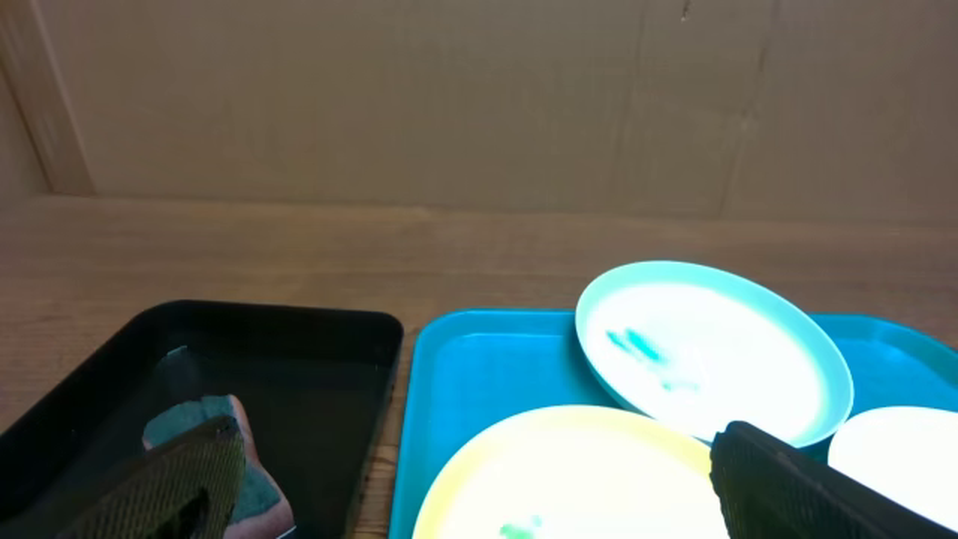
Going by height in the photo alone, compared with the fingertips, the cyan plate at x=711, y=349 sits higher.
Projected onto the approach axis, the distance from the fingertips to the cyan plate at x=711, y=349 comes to 0.240 m.
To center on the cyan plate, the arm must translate right.
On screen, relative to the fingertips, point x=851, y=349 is higher.
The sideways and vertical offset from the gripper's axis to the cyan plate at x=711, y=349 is 0.179 m right and 0.148 m down.
